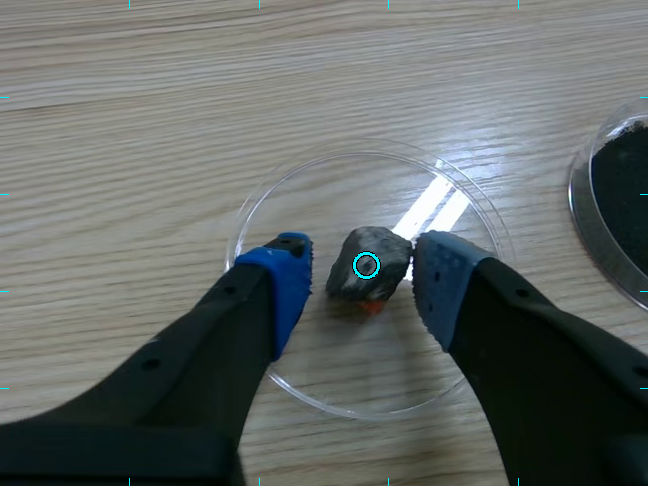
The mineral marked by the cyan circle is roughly 2.2 centimetres across.
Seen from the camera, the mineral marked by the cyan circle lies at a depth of 12.5 centimetres.
